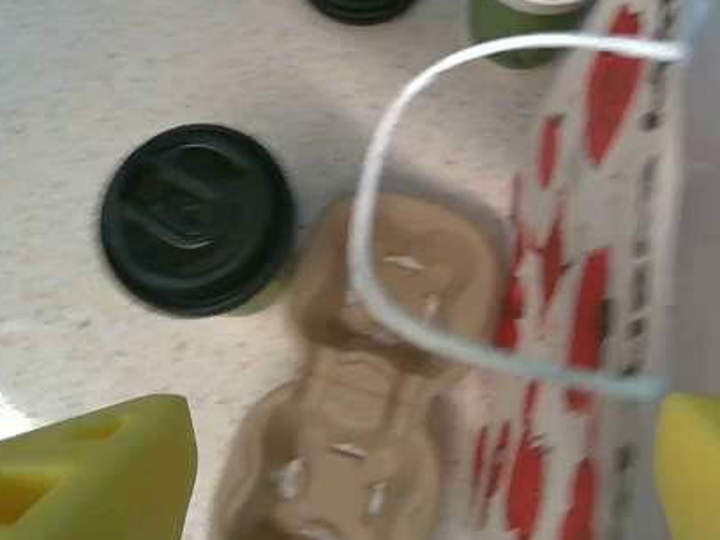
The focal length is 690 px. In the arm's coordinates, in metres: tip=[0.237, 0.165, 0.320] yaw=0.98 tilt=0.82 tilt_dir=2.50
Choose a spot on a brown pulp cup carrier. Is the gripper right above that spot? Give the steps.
Brown pulp cup carrier: at (327, 500)
Where the gripper would land: (394, 430)
Offset right in the picture ~ -0.036 m
Offset up in the picture ~ -0.035 m
Picture right, in the arm's axes = (cos(yaw), sin(yaw)) = (cos(0.98), sin(0.98)) = (0.557, 0.830)
Picture up, in the arm's axes = (-sin(yaw), cos(yaw)) = (-0.830, 0.557)
Move = offset right * picture right + offset up * picture up = -0.036 * (0.557, 0.830) + (-0.035) * (-0.830, 0.557) = (0.009, -0.049) m
New position = tip + move = (0.237, 0.165) + (0.009, -0.049) = (0.246, 0.116) m
Length of the move = sqrt(0.009**2 + (-0.049)**2) = 0.050 m
Lined up (within 0.02 m)? 0.050 >= 0.02, so no
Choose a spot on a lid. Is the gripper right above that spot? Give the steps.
Lid: at (196, 209)
Where the gripper would land: (394, 430)
Offset right in the picture ~ -0.088 m
Offset up in the picture ~ 0.092 m
Picture right, in the arm's axes = (cos(yaw), sin(yaw)) = (cos(0.98), sin(0.98)) = (0.557, 0.830)
Picture up, in the arm's axes = (-sin(yaw), cos(yaw)) = (-0.830, 0.557)
Move = offset right * picture right + offset up * picture up = -0.088 * (0.557, 0.830) + 0.092 * (-0.830, 0.557) = (-0.125, -0.022) m
New position = tip + move = (0.237, 0.165) + (-0.125, -0.022) = (0.112, 0.143) m
Length of the move = sqrt((-0.125)**2 + (-0.022)**2) = 0.127 m
Lined up (within 0.02 m)? 0.127 >= 0.02, so no
